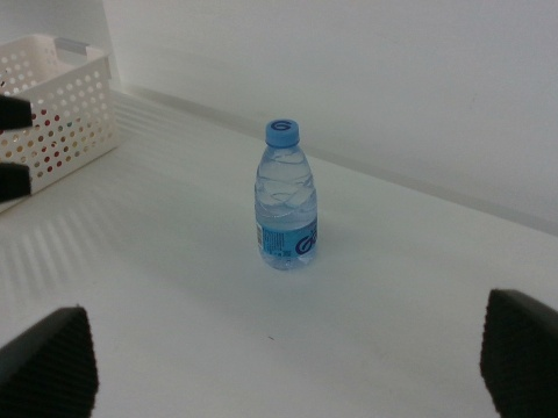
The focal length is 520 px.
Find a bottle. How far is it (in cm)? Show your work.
Position in the image: (284, 185)
Edges: (255, 194), (315, 194)
Size in pixels = 315 - 255 = 60 px
Actual size: about 6.2 cm
Distance = focal length * actual size / size in pixels = 520 * 6.2 / 60 = 53.7 cm
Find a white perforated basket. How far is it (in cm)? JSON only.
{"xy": [72, 109], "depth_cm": 73.1}
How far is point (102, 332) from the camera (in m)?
0.51
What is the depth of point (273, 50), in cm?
74.8
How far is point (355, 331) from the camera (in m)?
0.51
